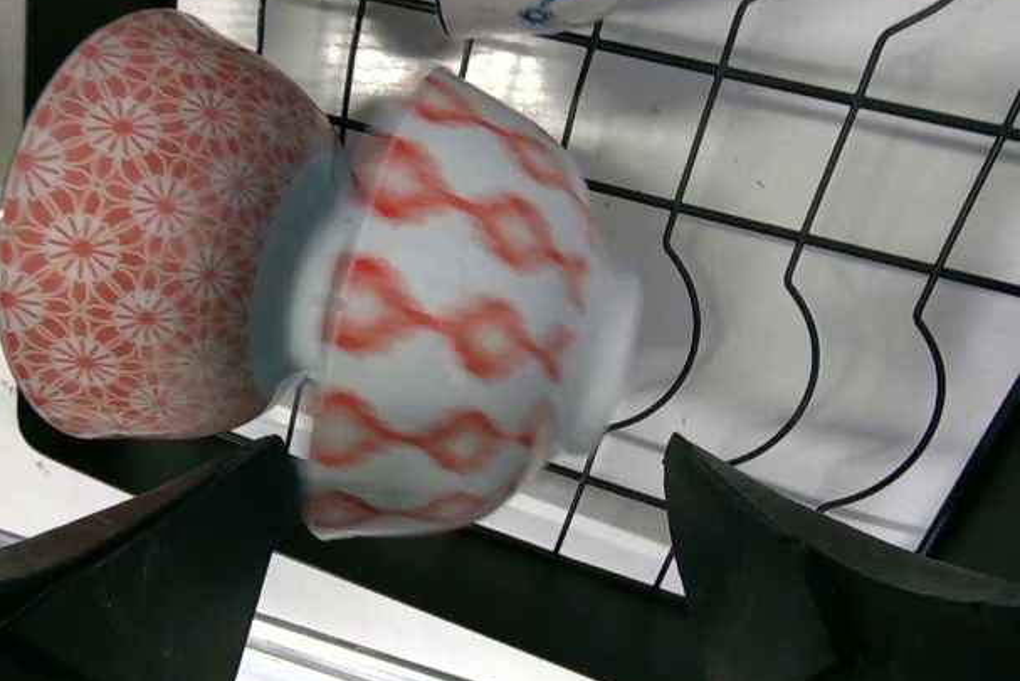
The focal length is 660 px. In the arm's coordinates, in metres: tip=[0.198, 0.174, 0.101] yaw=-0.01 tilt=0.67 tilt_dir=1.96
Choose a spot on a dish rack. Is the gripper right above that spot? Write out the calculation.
Dish rack: at (797, 160)
Spot straight below the gripper: (471, 457)
Offset right in the image ~ 0.071 m
Offset up in the image ~ 0.067 m
Image right, in the arm's axes = (cos(yaw), sin(yaw)) = (cos(-0.01), sin(-0.01)) = (1.000, -0.010)
Image up, in the arm's axes = (-sin(yaw), cos(yaw)) = (0.010, 1.000)
Move = offset right * image right + offset up * image up = 0.071 * (1.000, -0.010) + 0.067 * (0.010, 1.000) = (0.072, 0.066) m
Target = tip + move = (0.198, 0.174) + (0.072, 0.066) = (0.270, 0.240) m
Length of the move = sqrt(0.072**2 + 0.066**2) = 0.098 m
Lined up (within 0.02 m)? 0.098 >= 0.02, so no
